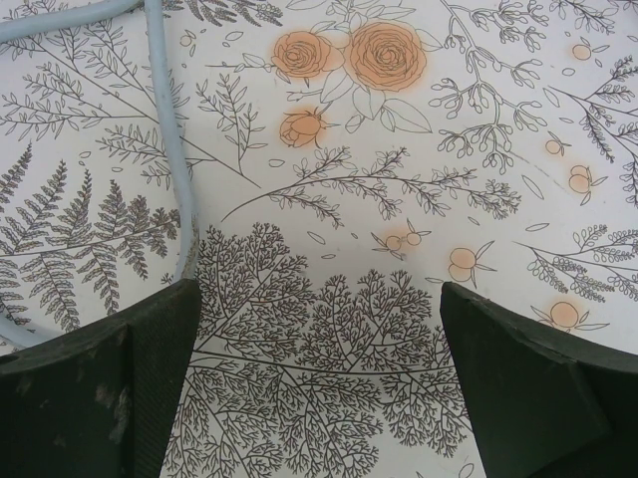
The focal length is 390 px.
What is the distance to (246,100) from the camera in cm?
18.4

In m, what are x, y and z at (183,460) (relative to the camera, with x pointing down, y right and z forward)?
(0.086, -0.051, 0.151)

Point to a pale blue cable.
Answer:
[169, 149]

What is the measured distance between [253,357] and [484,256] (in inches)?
4.22

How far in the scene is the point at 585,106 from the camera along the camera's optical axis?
18.5cm

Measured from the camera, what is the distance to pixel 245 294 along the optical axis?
0.165 m

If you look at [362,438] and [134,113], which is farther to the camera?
[134,113]

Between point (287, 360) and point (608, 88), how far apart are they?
0.198m

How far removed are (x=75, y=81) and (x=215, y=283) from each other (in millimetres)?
122

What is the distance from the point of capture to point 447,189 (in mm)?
175

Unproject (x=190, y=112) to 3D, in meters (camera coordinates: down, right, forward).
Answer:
(-0.060, -0.058, 0.183)

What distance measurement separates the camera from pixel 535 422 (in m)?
0.081

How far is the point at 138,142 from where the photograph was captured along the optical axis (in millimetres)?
179

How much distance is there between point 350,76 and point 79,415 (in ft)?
0.561

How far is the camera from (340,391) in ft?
0.514

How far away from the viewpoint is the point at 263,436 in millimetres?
153

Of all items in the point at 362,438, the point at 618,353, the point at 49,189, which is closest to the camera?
the point at 618,353

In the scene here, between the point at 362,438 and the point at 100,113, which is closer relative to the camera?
the point at 362,438
